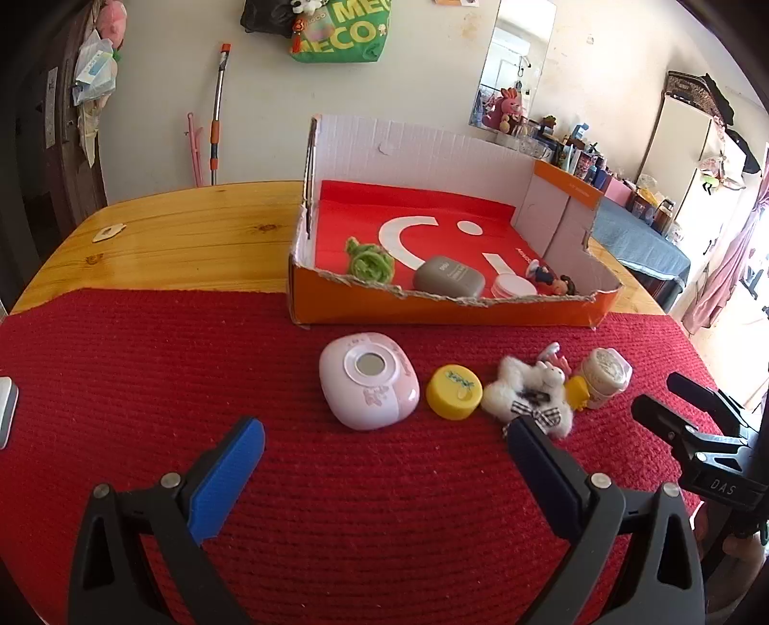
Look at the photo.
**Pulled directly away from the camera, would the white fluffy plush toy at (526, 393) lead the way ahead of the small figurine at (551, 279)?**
No.

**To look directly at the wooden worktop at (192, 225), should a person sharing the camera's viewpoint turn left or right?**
Left.

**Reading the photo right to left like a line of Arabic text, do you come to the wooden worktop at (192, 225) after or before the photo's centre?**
After.

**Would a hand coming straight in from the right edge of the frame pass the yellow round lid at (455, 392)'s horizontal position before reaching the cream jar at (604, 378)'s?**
No.

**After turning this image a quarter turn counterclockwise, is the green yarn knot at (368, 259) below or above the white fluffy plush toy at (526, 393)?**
Below.

